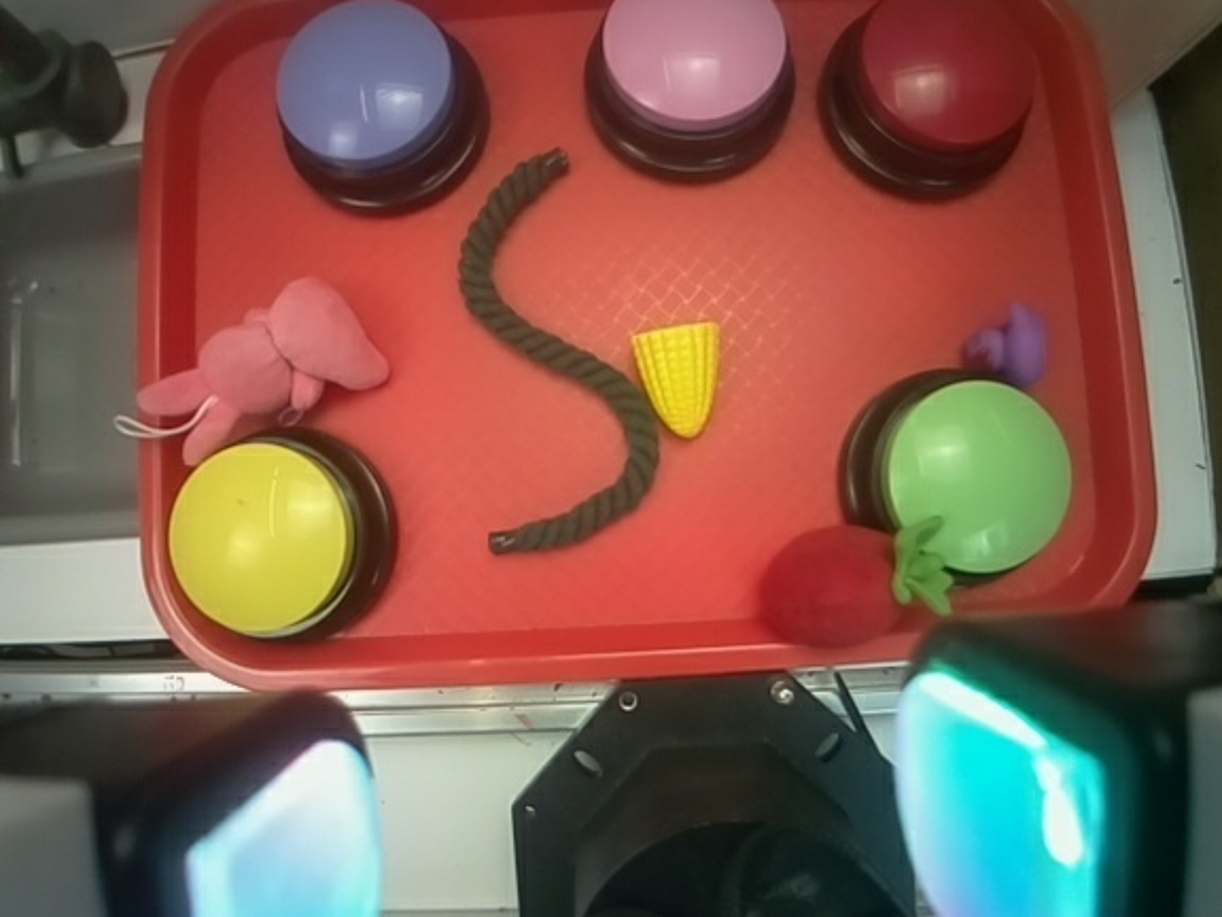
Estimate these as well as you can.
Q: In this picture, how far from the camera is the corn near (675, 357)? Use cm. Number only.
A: 26.4
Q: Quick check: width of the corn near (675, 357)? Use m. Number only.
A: 0.028
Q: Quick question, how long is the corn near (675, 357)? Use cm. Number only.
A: 4.0
